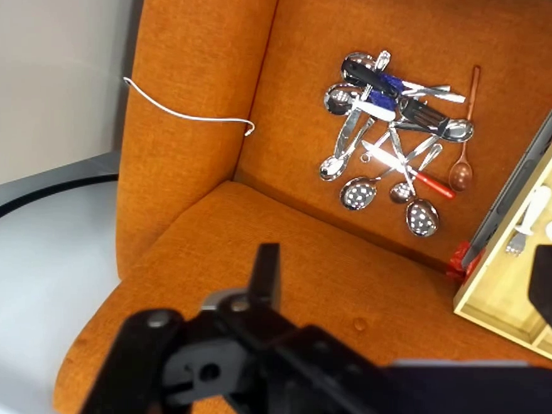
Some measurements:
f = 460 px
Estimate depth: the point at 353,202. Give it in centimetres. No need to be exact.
96 centimetres.
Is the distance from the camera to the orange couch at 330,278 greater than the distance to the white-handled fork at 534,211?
Yep.
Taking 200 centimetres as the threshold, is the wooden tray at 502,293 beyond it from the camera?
Nope.
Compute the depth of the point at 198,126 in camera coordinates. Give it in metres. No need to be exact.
0.89 metres.
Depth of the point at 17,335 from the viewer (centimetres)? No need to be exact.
89 centimetres.
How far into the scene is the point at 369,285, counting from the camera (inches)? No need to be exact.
34 inches.
